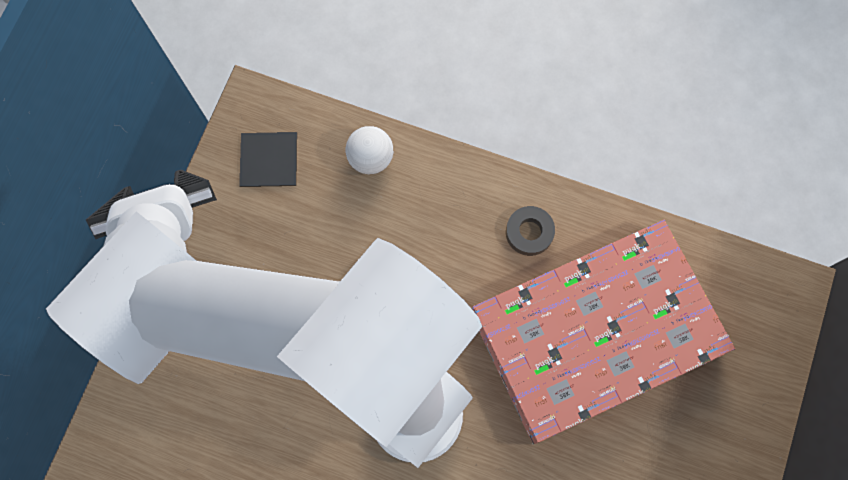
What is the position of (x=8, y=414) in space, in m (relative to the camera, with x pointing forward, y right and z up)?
(1.303, -0.617, -0.259)

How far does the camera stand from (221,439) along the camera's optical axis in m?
1.160

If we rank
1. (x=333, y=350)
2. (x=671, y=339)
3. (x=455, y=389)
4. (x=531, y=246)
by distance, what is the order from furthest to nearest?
(x=531, y=246), (x=671, y=339), (x=455, y=389), (x=333, y=350)

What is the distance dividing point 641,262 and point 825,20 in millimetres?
1392

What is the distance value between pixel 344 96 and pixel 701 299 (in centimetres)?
123.4

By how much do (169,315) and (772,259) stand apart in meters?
0.888

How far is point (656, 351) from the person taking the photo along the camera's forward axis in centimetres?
112.7

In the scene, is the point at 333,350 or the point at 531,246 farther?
the point at 531,246

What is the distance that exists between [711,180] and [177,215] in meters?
1.588

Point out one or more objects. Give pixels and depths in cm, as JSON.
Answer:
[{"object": "box", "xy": [600, 331], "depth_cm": 113.4}, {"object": "ball", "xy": [369, 150], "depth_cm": 119.4}]

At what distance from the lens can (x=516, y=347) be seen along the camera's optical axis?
1130 millimetres

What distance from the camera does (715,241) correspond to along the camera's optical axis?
4.013ft

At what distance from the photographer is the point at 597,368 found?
1.122 metres

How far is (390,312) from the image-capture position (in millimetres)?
536

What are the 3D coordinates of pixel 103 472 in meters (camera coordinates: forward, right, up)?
(1.151, -0.420, -0.305)

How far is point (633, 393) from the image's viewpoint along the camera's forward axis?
1114mm

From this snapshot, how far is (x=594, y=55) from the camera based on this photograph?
2.179m

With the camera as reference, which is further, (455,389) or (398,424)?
(455,389)
